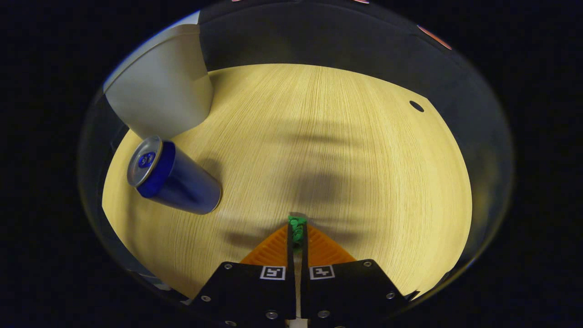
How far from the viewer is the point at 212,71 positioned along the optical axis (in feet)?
1.126
